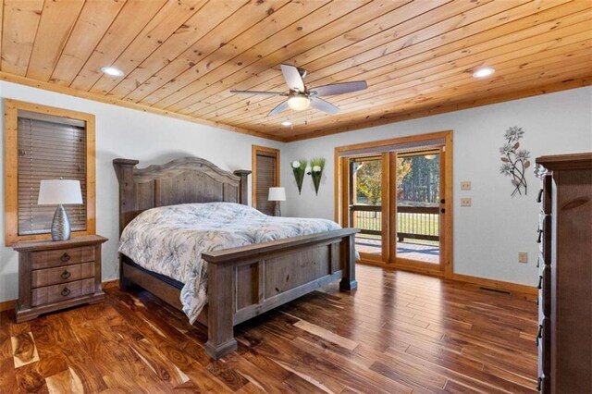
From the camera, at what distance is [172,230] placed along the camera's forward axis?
8.94ft

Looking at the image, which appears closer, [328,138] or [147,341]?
[147,341]

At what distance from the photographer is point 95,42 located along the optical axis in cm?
222

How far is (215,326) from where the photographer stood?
2023mm

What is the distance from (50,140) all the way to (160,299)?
7.00 ft

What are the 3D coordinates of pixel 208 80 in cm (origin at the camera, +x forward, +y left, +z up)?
(297, 91, 121)

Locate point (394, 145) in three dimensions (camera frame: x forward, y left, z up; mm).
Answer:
(4402, -1527, 796)

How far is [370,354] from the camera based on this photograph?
204 centimetres

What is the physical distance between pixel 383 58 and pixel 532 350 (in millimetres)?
2556

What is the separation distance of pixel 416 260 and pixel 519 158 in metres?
1.90

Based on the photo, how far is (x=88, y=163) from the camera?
3.35 metres

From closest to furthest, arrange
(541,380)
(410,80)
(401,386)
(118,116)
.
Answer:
(541,380) < (401,386) < (410,80) < (118,116)

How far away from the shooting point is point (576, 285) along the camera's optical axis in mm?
1030

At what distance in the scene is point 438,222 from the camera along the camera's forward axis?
163 inches

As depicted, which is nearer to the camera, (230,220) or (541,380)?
(541,380)

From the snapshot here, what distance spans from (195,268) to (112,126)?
2532 mm

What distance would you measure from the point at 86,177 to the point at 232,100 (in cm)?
195

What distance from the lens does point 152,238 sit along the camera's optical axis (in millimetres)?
2848

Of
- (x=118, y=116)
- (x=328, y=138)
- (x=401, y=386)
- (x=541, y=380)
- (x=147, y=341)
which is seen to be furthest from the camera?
(x=328, y=138)

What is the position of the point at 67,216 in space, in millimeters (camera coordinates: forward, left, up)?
(2973, 2397, -208)

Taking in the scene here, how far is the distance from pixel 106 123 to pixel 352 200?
12.6ft

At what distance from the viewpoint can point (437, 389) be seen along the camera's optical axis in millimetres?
1686

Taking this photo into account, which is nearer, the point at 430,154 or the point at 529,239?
the point at 529,239
